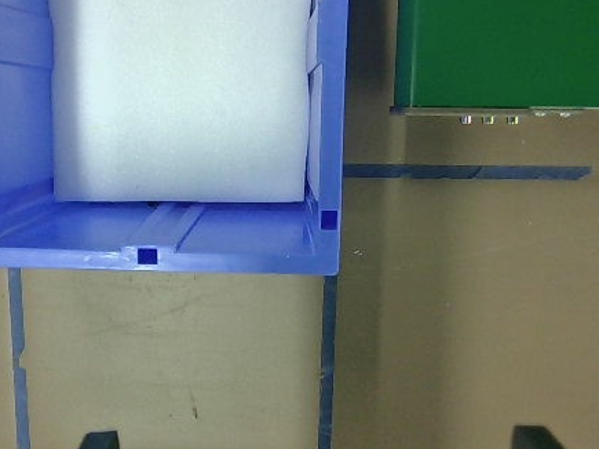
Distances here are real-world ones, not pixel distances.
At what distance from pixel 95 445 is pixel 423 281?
377 mm

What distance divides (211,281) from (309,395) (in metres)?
0.119

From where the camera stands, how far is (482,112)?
1.272 feet

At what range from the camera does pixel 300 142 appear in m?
0.426

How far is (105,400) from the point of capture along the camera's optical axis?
0.501 meters

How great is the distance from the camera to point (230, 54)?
16.28 inches

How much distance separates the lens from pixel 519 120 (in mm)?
459

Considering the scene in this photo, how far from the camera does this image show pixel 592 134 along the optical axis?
461 mm

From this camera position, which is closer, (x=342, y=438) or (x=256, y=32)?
(x=256, y=32)

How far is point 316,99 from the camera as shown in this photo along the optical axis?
1.179 feet

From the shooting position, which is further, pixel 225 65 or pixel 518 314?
pixel 518 314

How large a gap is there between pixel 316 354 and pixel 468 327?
0.117 metres

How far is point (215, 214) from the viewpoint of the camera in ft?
1.377

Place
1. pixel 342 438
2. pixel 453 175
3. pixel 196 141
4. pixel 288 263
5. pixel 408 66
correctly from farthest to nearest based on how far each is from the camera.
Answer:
pixel 342 438 → pixel 453 175 → pixel 196 141 → pixel 408 66 → pixel 288 263

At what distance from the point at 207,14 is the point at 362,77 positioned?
4.62 inches

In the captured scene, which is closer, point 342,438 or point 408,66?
point 408,66

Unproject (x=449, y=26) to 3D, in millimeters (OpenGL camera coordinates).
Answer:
(88, 116, -376)

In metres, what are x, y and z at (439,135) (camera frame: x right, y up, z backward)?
(0.100, 0.063, -0.460)

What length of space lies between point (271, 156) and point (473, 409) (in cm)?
25.5

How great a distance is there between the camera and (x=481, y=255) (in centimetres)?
47.9

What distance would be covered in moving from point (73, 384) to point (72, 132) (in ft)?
0.676

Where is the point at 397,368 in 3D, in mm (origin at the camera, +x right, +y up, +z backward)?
(75, -111, -497)

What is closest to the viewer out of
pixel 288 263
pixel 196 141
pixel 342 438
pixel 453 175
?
pixel 288 263
